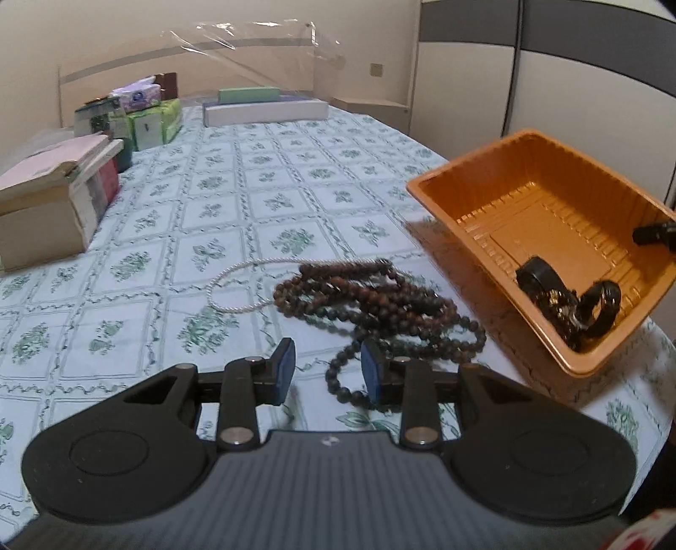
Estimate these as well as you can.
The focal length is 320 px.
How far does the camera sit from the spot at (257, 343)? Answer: About 209 millimeters.
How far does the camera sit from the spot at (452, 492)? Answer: About 42 millimeters.
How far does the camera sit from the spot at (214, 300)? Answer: About 242 millimeters.
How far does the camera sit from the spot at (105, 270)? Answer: About 263 millimeters.
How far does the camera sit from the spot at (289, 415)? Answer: About 166 millimeters.
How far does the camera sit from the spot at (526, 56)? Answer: About 982 millimeters.
